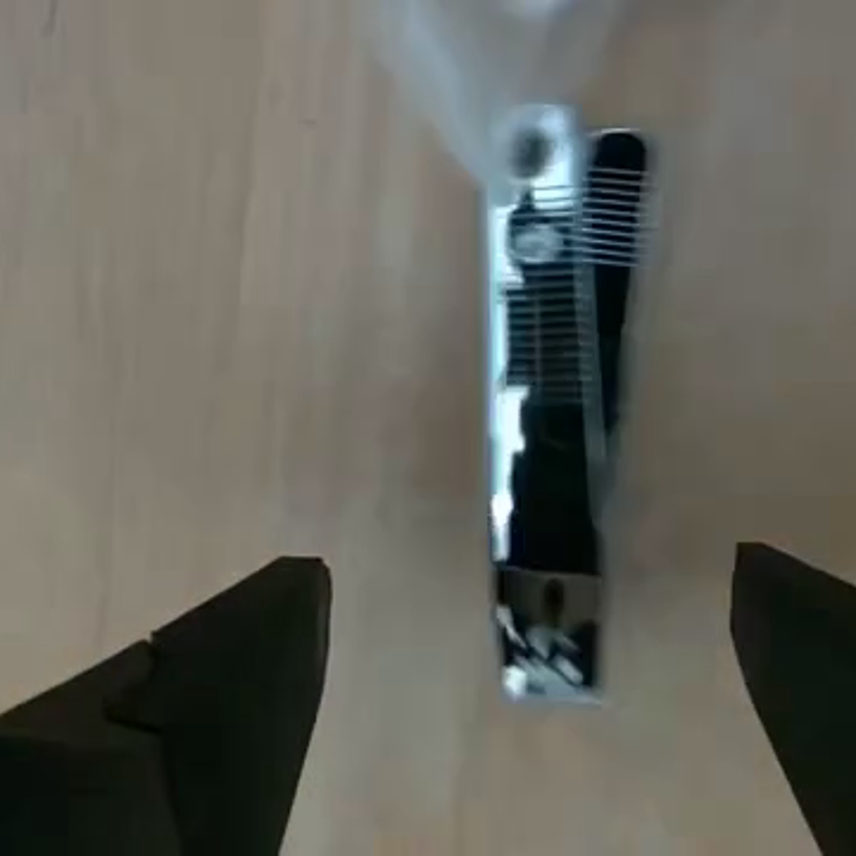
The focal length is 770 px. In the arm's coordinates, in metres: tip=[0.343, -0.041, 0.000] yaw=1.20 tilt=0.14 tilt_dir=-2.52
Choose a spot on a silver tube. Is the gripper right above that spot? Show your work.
Silver tube: pixel (550, 429)
Spot straight below the gripper: (529, 537)
Error right in the image ≈ 0.003 m
Error up in the image ≈ 0.017 m
Image right, in the arm's axes = (cos(yaw), sin(yaw)) = (cos(1.20), sin(1.20)) = (0.362, 0.932)
Image up, in the arm's axes = (-sin(yaw), cos(yaw)) = (-0.932, 0.362)
Move = error right · image right + error up · image up = 0.003 · (0.362, 0.932) + 0.017 · (-0.932, 0.362) = (-0.015, 0.009) m
Goal = tip + move = (0.343, -0.041) + (-0.015, 0.009) = (0.328, -0.032) m
Distance to move = √((-0.015)² + 0.009²) = 0.017 m
Lined up (within 0.02 m)? 0.017 < 0.02, so yes
